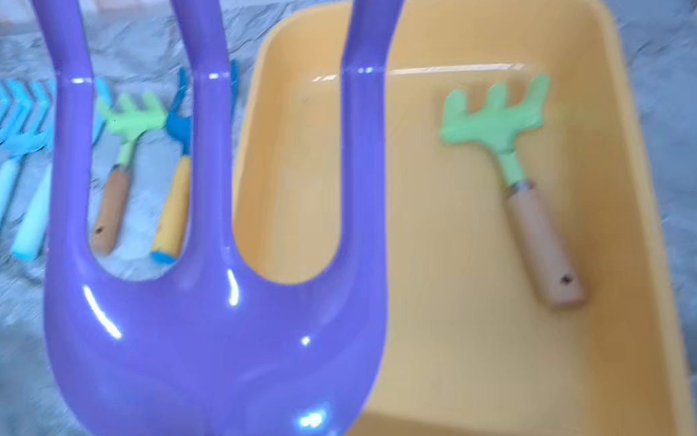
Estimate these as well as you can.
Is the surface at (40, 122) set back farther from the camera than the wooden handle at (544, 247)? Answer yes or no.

Yes

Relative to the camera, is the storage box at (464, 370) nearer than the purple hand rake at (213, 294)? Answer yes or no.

No

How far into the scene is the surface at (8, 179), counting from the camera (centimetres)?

Roughly 42.4 centimetres

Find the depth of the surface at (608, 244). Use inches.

Roughly 13.5 inches

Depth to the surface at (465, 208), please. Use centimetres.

Roughly 40.0 centimetres

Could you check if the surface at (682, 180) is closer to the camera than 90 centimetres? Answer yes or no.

Yes

